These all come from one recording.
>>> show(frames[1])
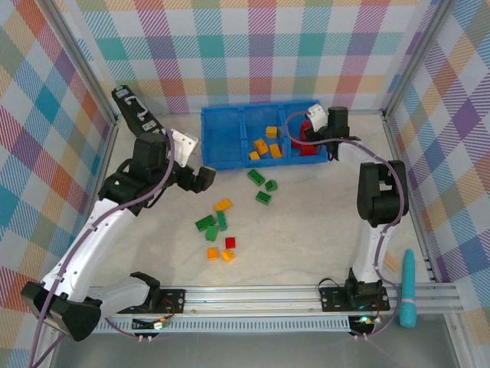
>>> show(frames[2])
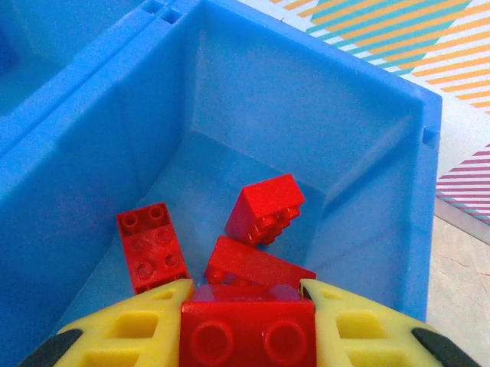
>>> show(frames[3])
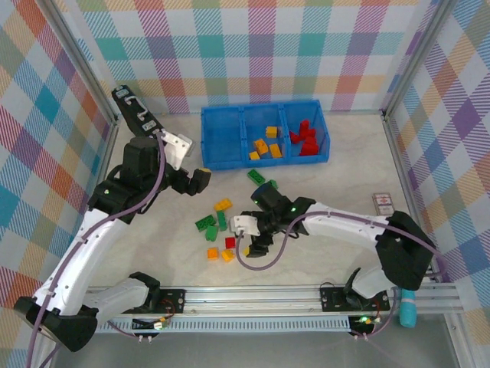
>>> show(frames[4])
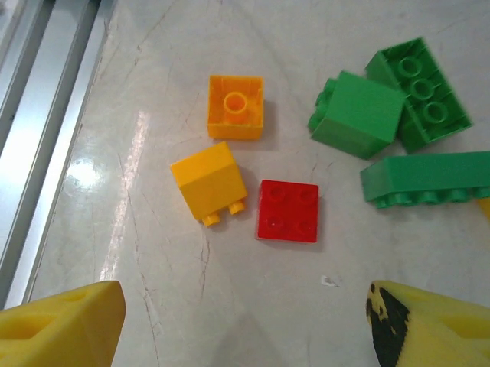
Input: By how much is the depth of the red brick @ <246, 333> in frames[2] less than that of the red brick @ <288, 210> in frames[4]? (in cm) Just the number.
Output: 9.1
